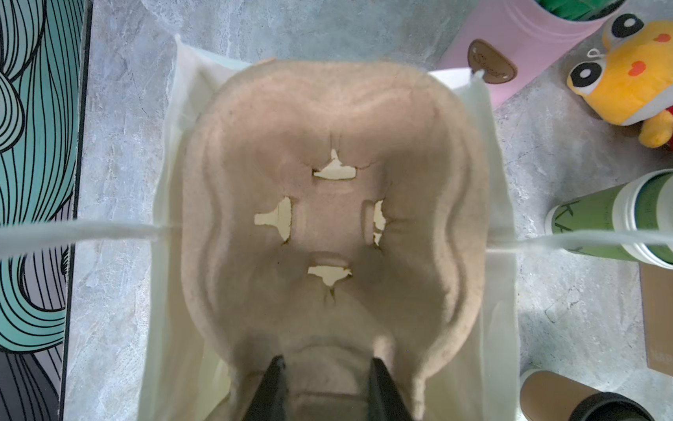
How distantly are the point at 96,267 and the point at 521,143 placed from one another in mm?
599

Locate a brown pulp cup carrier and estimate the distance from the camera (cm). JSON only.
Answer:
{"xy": [327, 138], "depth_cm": 10.9}

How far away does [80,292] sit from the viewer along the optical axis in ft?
1.070

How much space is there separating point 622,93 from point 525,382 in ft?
1.159

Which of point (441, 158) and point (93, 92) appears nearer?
point (441, 158)

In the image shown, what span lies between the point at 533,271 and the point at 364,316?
1.202ft

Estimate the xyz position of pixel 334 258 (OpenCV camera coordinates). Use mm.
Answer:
(-2, 22, 127)

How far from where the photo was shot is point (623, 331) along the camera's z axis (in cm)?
36.4

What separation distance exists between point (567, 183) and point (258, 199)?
44.6cm

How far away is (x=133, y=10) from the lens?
0.377m

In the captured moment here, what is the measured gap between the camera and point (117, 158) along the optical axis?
350 millimetres

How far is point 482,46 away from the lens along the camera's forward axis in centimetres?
29.4

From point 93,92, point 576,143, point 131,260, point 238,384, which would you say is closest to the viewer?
point 238,384

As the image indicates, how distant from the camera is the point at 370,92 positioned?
9.2 cm

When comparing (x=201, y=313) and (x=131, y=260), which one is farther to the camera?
(x=131, y=260)

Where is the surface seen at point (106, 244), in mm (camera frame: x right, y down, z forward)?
(-308, 43, 335)

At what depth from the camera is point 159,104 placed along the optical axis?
1.190ft

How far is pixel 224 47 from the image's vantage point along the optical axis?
1.239 feet
